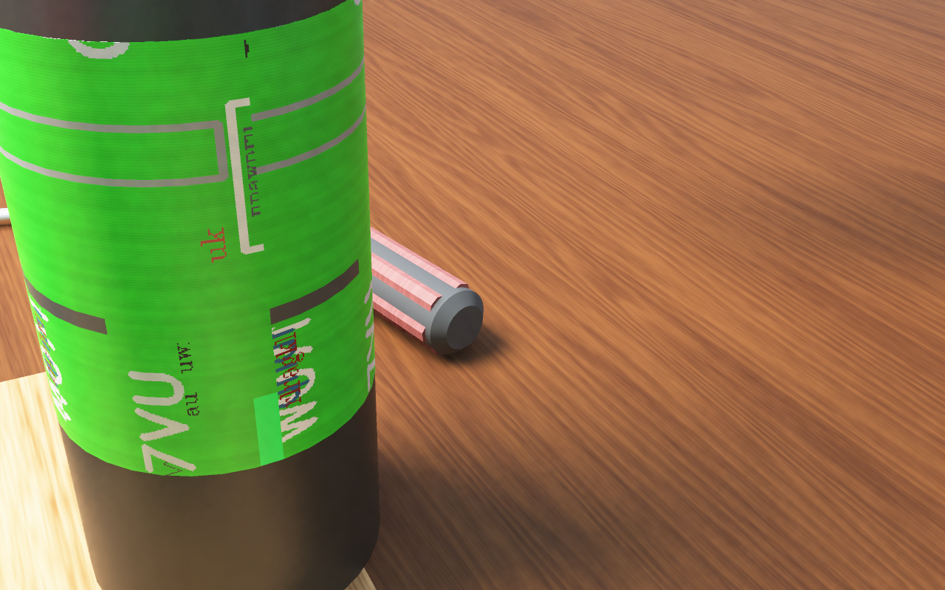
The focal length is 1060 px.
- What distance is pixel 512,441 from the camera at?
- approx. 9.9 inches
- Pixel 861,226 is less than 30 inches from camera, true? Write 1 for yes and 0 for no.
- 1
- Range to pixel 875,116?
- approx. 17.1 inches
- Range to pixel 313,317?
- approx. 6.9 inches
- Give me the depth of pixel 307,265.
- approx. 6.6 inches
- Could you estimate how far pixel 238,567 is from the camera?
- approx. 7.5 inches
